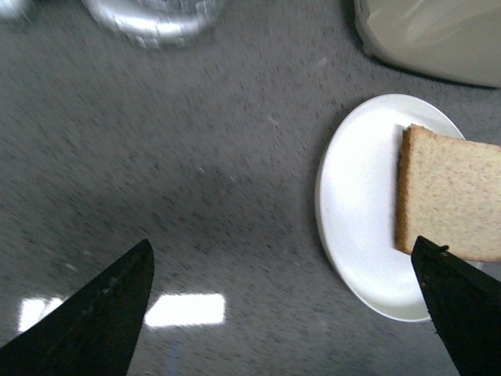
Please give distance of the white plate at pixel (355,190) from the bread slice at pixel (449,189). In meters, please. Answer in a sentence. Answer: As the crow flies, the white plate at pixel (355,190) to the bread slice at pixel (449,189) is 0.085 m.
